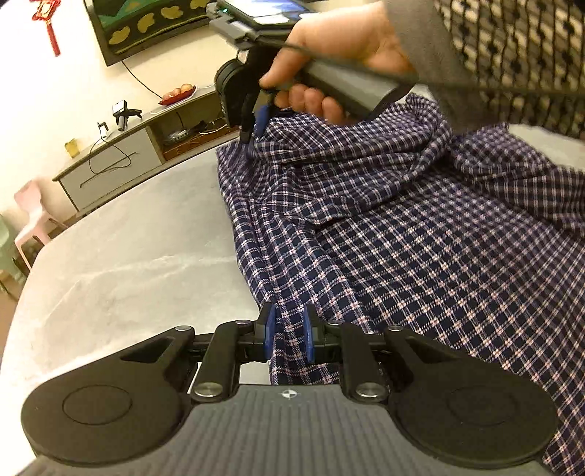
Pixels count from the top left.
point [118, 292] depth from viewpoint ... 10.5 in
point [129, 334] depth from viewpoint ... 8.7 in
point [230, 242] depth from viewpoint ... 11.0 in
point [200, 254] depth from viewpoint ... 11.0 in
